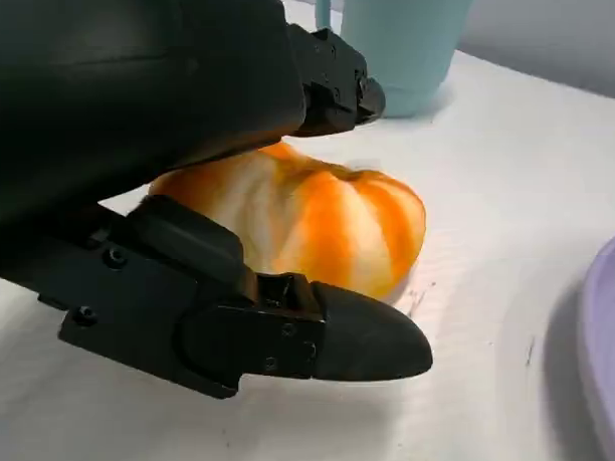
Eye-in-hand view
- the surface at (575,193) vs the surface at (402,422), which is further away
= surface at (575,193)
- Is the surface at (192,454) nearer to the camera than the surface at (506,238), or the other way round?
= surface at (192,454)
- Checking: how far is the surface at (546,398) from my camera right now? Measure in meters. Leave out the unit.
= 0.13
- i need the depth for the surface at (519,304)
Measure in meters. Leave out the unit.
= 0.16
- how far away is the surface at (433,161) from the camera in this shot
Measure in meters. Leave out the unit.
= 0.22
- Taking depth into account, what's the distance between the surface at (433,161) and the surface at (546,398)? Measure in meters. Leave out the unit.
= 0.13
- Find the distance between the surface at (192,454) and the surface at (506,238). Measure in meters. Leave out the unit.
= 0.16
- How far is the surface at (519,304) to the surface at (575,193)? Measure in meters. Leave out the unit.
= 0.10
